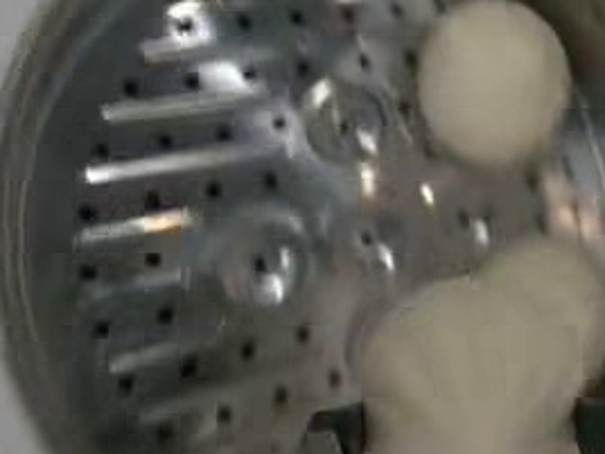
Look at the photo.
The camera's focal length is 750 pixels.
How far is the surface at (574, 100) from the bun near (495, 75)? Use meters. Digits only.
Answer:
0.073
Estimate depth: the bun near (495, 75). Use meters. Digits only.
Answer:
0.311
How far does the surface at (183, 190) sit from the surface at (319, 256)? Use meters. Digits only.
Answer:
0.064
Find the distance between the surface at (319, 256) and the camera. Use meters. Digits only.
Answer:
0.336
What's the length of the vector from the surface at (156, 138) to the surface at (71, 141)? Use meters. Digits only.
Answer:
0.032
